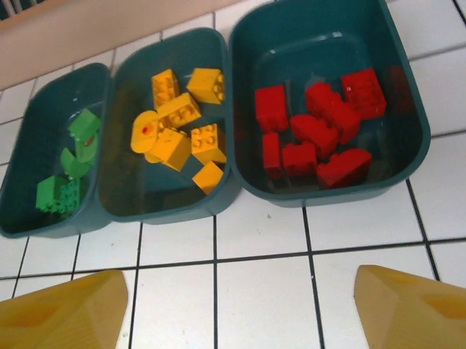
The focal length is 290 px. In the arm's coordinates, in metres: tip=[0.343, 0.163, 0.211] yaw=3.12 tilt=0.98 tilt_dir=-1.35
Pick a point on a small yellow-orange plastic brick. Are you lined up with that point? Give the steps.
Small yellow-orange plastic brick: pixel (207, 138)
Going straight down, the gripper lands at: (314, 308)
Offset right in the picture ≈ -0.084 m
Offset up in the picture ≈ 0.172 m
Picture right, in the arm's axes = (cos(yaw), sin(yaw)) = (cos(3.12), sin(3.12)) = (-1.000, 0.022)
Picture up, in the arm's axes = (-sin(yaw), cos(yaw)) = (-0.022, -1.000)
Move = offset right * picture right + offset up * picture up = -0.084 * (-1.000, 0.022) + 0.172 * (-0.022, -1.000) = (0.080, -0.174) m
New position = tip + move = (0.343, 0.163) + (0.080, -0.174) = (0.423, -0.011) m
Length of the move = sqrt(0.080^2 + (-0.174)^2) = 0.192 m
Lined up (within 0.02 m)? 0.192 >= 0.02, so no
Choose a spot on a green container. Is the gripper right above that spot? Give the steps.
Green container: pixel (296, 43)
Going straight down, the gripper lands at: (314, 308)
Offset right in the picture ≈ 0.025 m, ignoring height (the point only appears left of the landing spot because of the viewpoint)
Offset up in the picture ≈ 0.308 m
Picture right, in the arm's axes = (cos(yaw), sin(yaw)) = (cos(3.12), sin(3.12)) = (-1.000, 0.022)
Picture up, in the arm's axes = (-sin(yaw), cos(yaw)) = (-0.022, -1.000)
Move = offset right * picture right + offset up * picture up = 0.025 * (-1.000, 0.022) + 0.308 * (-0.022, -1.000) = (-0.032, -0.307) m
New position = tip + move = (0.343, 0.163) + (-0.032, -0.307) = (0.311, -0.144) m
Length of the move = sqrt((-0.032)^2 + (-0.307)^2) = 0.309 m
Lined up (within 0.02 m)? 0.309 >= 0.02, so no
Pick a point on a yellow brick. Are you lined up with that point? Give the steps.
Yellow brick: pixel (206, 85)
Going straight down, the gripper lands at: (314, 308)
Offset right in the picture ≈ -0.091 m
Offset up in the picture ≈ 0.258 m
Picture right, in the arm's axes = (cos(yaw), sin(yaw)) = (cos(3.12), sin(3.12)) = (-1.000, 0.022)
Picture up, in the arm's axes = (-sin(yaw), cos(yaw)) = (-0.022, -1.000)
Move = offset right * picture right + offset up * picture up = -0.091 * (-1.000, 0.022) + 0.258 * (-0.022, -1.000) = (0.085, -0.260) m
New position = tip + move = (0.343, 0.163) + (0.085, -0.260) = (0.428, -0.097) m
Length of the move = sqrt(0.085^2 + (-0.260)^2) = 0.274 m
Lined up (within 0.02 m)? 0.274 >= 0.02, so no
